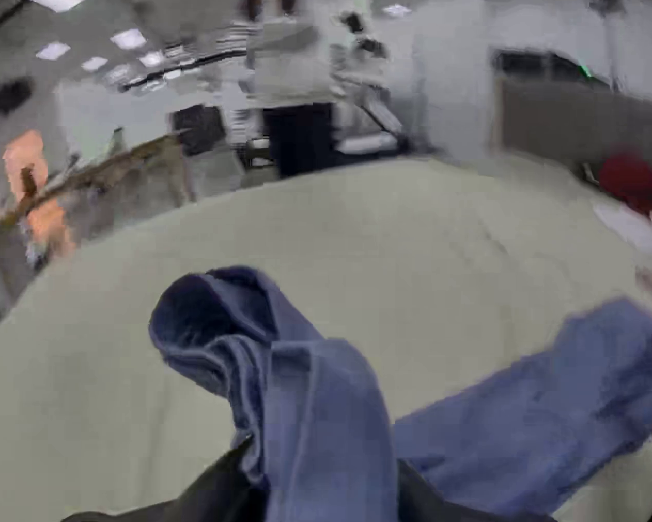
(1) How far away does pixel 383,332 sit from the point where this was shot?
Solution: 30.5 centimetres.
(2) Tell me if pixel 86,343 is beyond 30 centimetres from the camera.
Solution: Yes.
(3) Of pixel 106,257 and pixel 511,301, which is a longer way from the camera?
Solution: Pixel 106,257.
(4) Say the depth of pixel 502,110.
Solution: 95.5 centimetres.
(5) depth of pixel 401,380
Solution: 24.9 centimetres.
